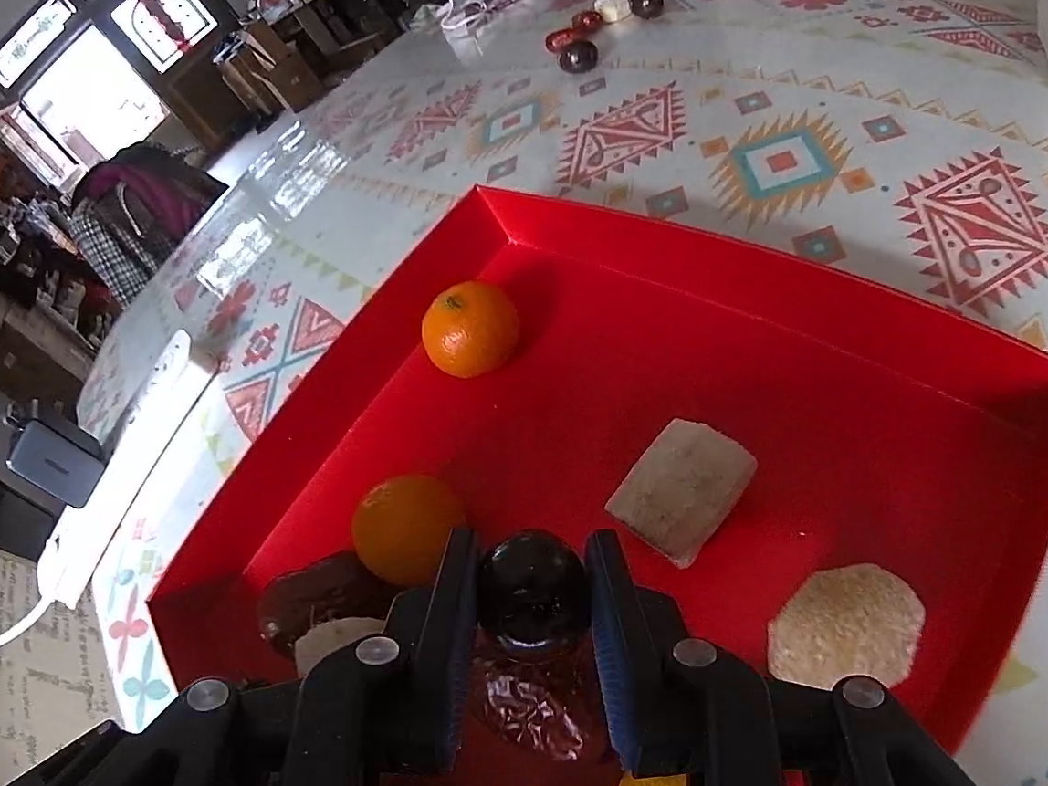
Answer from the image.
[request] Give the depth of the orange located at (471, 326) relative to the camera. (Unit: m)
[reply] About 0.191 m from the camera.
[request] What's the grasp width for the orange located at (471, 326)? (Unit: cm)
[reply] 3.5 cm, roughly.
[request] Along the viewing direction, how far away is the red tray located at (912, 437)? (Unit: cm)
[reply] 12.8 cm.
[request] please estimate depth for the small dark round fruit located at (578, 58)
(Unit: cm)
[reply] 31.6 cm.
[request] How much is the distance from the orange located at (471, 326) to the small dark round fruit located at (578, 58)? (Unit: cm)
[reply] Straight line: 23.9 cm.
